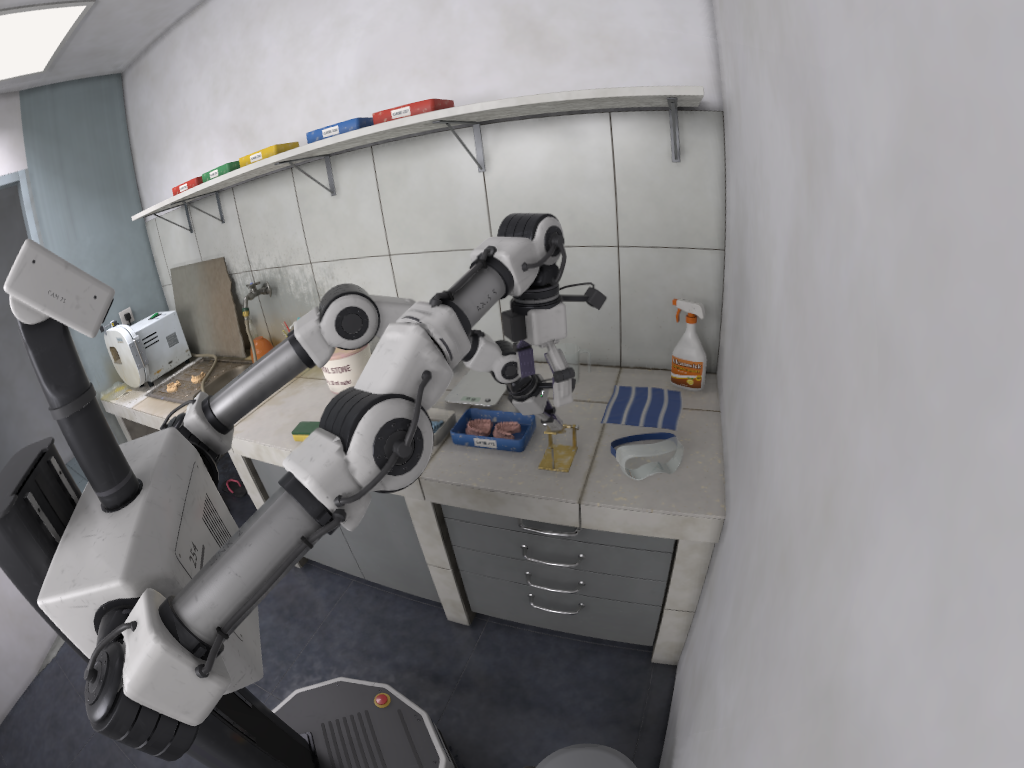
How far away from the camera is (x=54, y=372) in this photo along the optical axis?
0.33m

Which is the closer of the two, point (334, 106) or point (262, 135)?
point (334, 106)

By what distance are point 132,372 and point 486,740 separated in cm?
221.3

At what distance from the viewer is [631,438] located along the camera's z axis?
3.712ft

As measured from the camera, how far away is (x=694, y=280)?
4.199 feet

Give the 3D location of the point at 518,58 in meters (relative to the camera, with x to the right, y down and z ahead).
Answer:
(0.019, -0.945, 1.126)

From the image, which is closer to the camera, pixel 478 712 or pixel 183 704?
pixel 183 704

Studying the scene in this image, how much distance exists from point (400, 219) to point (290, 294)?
69.0cm

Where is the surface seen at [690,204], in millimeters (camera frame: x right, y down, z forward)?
(501, -504, 1178)

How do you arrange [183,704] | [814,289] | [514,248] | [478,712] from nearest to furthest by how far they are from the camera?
1. [183,704]
2. [814,289]
3. [514,248]
4. [478,712]

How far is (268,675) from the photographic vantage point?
130.0cm

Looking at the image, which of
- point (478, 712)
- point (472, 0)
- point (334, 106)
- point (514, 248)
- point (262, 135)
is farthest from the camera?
point (262, 135)

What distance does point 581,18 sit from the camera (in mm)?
1011

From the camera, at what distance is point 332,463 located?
1.249ft

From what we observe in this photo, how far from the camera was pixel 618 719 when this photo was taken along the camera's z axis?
44.21 inches

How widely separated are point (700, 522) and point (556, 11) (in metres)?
1.38

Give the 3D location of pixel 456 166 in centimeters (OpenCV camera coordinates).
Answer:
(-17.4, -68.2, 134.7)

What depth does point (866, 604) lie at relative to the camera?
0.651ft

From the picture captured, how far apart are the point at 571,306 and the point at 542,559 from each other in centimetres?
77.3

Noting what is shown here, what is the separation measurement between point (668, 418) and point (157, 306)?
273.8cm

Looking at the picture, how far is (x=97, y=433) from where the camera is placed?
37.7cm

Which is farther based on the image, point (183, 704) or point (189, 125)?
point (189, 125)

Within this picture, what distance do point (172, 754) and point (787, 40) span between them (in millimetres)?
947
